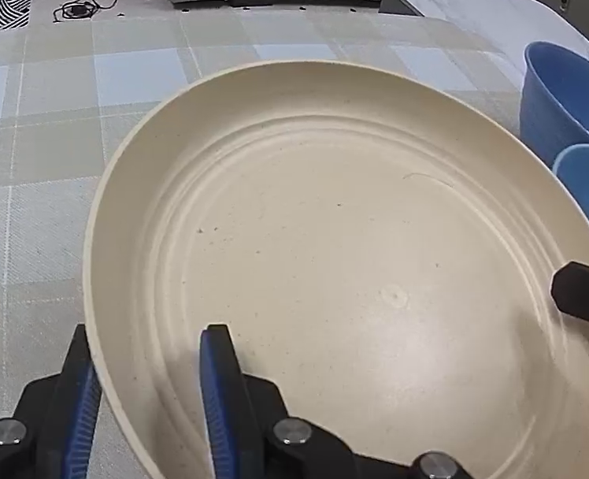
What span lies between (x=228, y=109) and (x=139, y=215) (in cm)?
6.7

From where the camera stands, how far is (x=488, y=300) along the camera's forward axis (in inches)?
8.47

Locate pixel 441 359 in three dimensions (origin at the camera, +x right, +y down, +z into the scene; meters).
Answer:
(0.064, 0.049, 0.194)

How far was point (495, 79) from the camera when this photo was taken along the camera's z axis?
0.586 meters

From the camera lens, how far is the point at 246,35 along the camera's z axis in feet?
1.600

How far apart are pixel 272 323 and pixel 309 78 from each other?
11.8 centimetres

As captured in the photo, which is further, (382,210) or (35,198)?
(35,198)

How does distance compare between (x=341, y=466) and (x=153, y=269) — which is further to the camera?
(x=153, y=269)

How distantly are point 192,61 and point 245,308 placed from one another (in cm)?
33.3

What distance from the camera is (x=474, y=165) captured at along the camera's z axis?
246mm

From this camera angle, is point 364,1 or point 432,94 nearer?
point 432,94

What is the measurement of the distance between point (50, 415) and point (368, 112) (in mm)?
207

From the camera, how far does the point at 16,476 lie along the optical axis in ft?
0.215

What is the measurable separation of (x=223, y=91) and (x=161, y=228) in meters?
0.067

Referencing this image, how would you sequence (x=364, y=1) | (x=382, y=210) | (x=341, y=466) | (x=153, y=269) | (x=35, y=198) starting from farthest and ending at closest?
(x=364, y=1) → (x=35, y=198) → (x=382, y=210) → (x=153, y=269) → (x=341, y=466)

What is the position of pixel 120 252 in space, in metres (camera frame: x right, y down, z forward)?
(-0.056, 0.004, 0.150)

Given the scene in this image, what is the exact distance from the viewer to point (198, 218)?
0.606ft

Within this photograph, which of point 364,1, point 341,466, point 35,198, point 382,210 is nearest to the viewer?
point 341,466

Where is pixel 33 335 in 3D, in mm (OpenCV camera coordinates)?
(-141, 55, 236)

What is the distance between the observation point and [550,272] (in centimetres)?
22.8

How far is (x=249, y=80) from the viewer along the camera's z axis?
0.205 meters

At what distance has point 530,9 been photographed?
1260 millimetres

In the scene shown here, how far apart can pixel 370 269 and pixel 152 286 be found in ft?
0.301
